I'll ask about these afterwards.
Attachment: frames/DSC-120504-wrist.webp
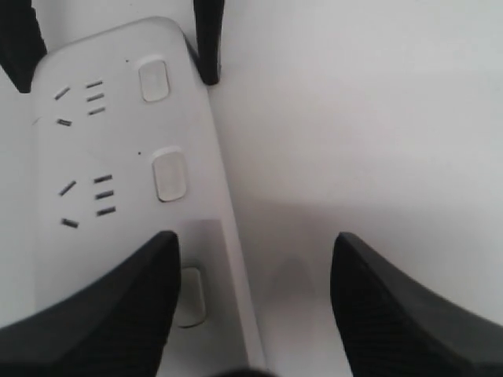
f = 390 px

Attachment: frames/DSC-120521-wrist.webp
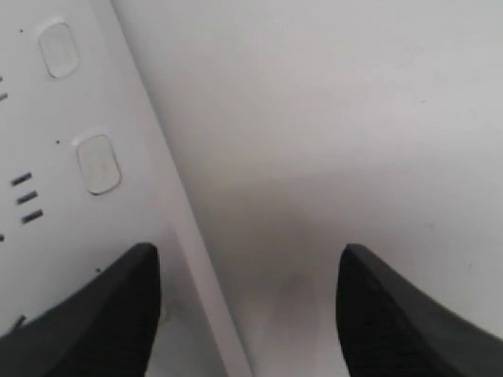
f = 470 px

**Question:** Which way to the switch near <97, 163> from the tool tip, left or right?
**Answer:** Left.

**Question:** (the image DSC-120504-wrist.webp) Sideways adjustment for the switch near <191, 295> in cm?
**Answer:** Left: 2.0 cm.

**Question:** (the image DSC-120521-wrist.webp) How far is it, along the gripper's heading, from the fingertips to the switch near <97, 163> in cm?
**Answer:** 3.3 cm.

